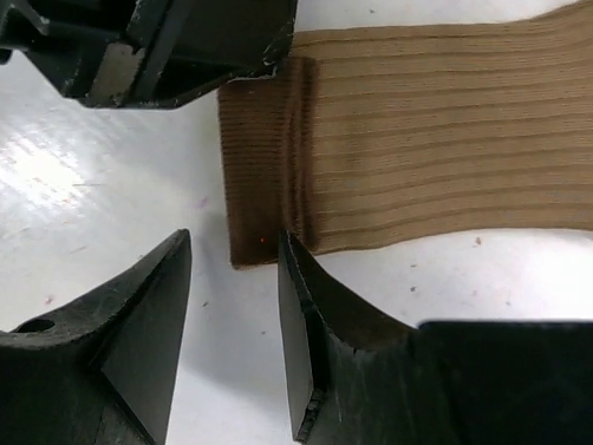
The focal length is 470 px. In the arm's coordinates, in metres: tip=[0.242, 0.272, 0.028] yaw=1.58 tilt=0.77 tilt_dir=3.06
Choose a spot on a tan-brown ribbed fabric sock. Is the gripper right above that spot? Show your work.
Tan-brown ribbed fabric sock: pixel (390, 135)
Spot straight below the gripper: (231, 233)
Gap right in the image ≈ 0.058 m
Gap up in the image ≈ 0.035 m
Image right, in the arm's axes = (cos(yaw), sin(yaw)) = (cos(1.58), sin(1.58)) = (-0.009, 1.000)
Image up, in the arm's axes = (-sin(yaw), cos(yaw)) = (-1.000, -0.009)
Move = gap right · image right + gap up · image up = 0.058 · (-0.009, 1.000) + 0.035 · (-1.000, -0.009) = (-0.036, 0.058) m
Goal = tip + move = (0.242, 0.272) + (-0.036, 0.058) = (0.206, 0.330) m
Length of the move = √((-0.036)² + 0.058²) = 0.068 m
Lined up (within 0.02 m)? 0.068 ≥ 0.02, so no
